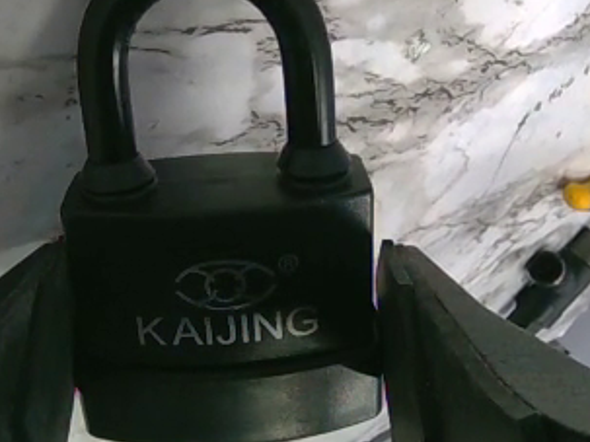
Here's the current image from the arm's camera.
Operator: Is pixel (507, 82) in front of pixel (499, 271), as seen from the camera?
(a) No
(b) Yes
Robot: b
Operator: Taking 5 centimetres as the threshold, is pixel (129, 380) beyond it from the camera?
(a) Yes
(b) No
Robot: a
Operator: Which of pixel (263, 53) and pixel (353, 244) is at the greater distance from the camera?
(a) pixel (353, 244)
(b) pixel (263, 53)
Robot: b
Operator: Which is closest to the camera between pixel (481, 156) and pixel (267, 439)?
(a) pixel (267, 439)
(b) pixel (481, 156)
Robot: a
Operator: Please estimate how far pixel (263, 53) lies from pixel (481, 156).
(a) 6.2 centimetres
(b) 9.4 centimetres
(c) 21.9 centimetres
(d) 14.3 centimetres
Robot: d
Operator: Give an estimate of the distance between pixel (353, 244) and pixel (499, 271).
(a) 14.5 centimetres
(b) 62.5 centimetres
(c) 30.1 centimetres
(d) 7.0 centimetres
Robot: c
